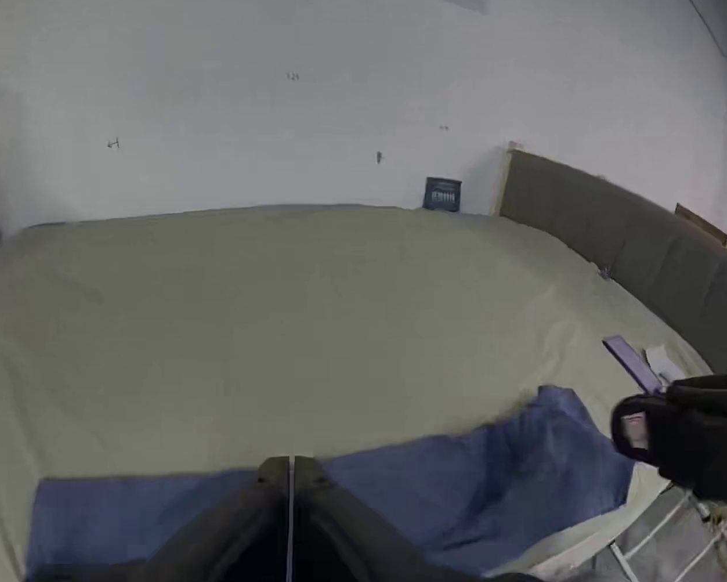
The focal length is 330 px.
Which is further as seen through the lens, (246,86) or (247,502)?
(246,86)

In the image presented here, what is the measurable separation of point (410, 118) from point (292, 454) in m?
1.231

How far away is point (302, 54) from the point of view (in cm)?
93.8

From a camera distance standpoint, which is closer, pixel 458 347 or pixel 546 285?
pixel 458 347

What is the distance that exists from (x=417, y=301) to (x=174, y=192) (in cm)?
93.7

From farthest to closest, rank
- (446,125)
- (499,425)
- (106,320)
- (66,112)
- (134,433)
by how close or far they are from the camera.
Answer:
(446,125)
(66,112)
(106,320)
(499,425)
(134,433)

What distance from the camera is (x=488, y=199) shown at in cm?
145.1

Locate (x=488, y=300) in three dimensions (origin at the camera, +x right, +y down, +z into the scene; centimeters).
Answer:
(26.0, 1.5, 65.8)

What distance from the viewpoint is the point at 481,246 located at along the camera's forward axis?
0.938m

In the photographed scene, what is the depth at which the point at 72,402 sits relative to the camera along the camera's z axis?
273 mm

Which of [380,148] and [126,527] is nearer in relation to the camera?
[126,527]

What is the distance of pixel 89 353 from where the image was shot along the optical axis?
0.348 m

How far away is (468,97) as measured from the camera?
1.189 meters

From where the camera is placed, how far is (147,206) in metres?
0.992

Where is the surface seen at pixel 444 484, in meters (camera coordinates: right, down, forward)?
(0.086, 0.183, 0.280)

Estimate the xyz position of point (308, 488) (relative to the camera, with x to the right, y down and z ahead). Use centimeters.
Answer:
(-1.3, 5.4, 7.9)

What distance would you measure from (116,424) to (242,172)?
3.256 ft

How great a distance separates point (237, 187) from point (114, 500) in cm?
107.9

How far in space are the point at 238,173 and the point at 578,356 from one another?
1121 mm

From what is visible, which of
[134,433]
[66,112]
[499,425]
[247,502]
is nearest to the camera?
[247,502]

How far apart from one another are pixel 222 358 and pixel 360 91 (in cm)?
106.6

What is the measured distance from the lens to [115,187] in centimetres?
91.5

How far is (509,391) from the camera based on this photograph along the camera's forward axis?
1.426ft
